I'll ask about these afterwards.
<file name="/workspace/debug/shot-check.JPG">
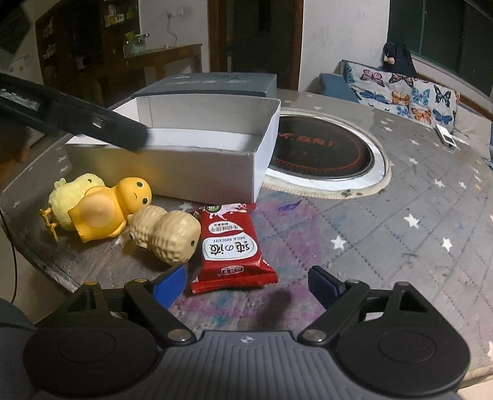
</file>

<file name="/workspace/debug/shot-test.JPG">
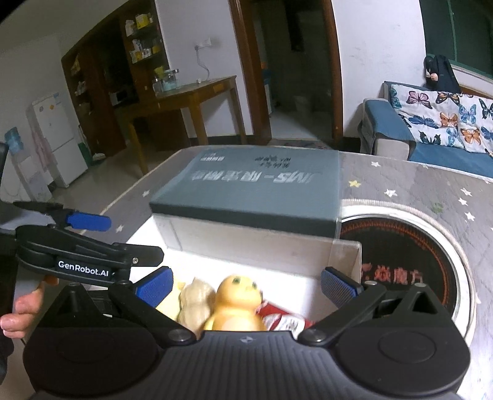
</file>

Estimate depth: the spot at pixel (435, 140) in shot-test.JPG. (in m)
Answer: 1.183 m.
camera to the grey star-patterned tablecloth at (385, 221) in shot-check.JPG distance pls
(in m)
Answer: 0.227 m.
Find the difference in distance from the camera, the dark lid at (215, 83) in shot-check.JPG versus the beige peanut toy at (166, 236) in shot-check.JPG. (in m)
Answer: 0.209 m.
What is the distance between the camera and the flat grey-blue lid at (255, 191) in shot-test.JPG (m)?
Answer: 0.284 m.
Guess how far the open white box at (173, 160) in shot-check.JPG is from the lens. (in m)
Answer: 0.199 m.
